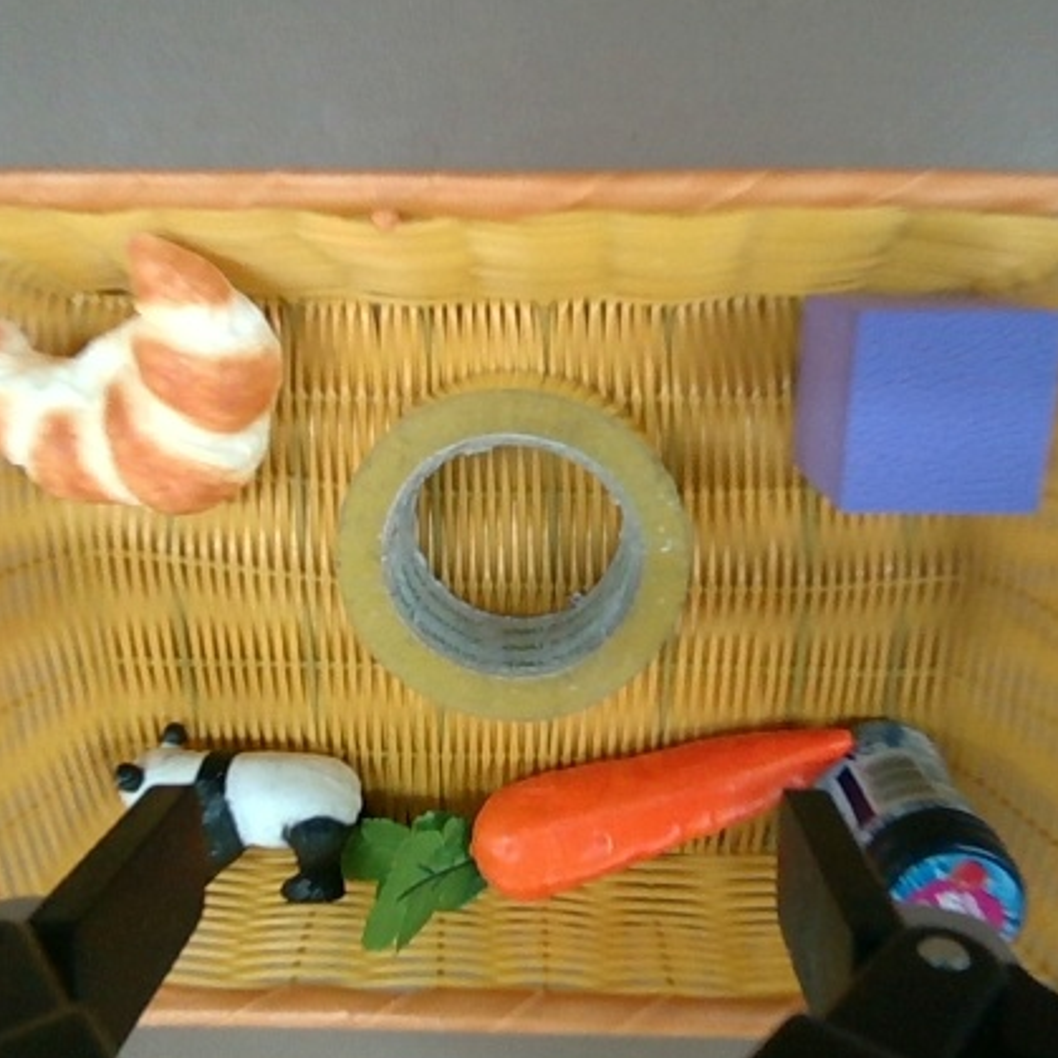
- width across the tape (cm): 11.1
